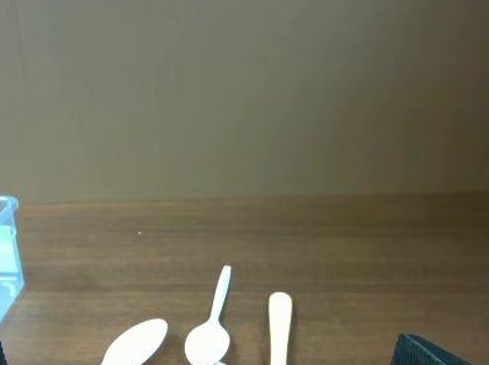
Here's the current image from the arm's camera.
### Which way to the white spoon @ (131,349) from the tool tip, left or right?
left

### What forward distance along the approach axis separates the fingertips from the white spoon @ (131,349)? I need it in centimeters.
18.8

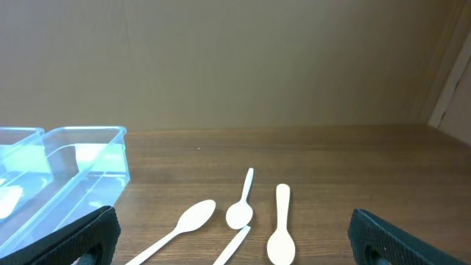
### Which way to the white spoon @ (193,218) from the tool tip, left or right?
left

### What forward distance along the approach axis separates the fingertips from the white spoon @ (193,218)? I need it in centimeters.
18.8

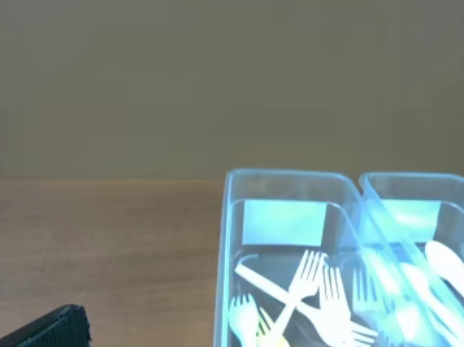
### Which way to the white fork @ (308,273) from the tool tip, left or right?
right

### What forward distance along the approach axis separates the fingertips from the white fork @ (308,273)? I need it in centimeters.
28.7

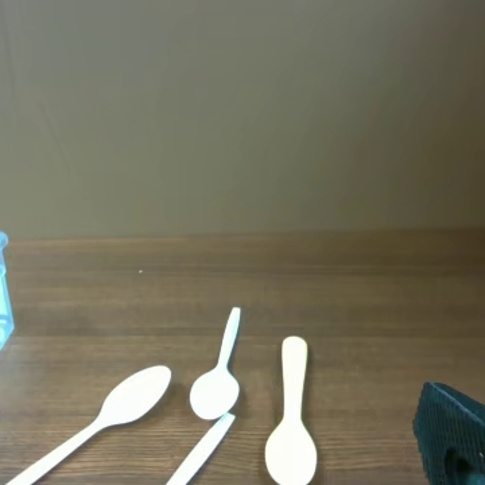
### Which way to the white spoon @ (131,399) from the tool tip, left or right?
left

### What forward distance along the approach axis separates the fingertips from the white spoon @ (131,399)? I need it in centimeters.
18.8

